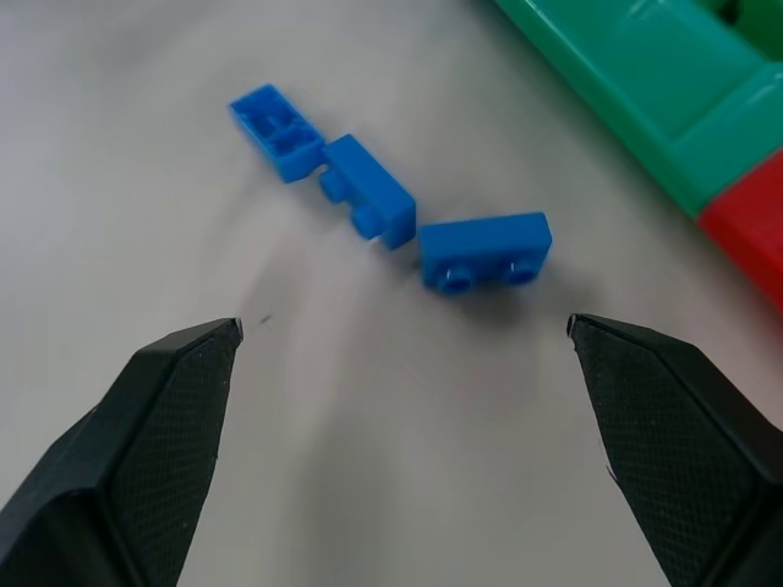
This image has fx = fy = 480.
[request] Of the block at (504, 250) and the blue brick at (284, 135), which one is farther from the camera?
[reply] blue brick
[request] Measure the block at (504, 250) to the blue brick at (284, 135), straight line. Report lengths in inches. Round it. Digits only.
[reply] 3
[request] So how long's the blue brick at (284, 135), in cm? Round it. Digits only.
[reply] 3
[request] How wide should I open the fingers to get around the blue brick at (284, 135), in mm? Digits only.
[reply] 16
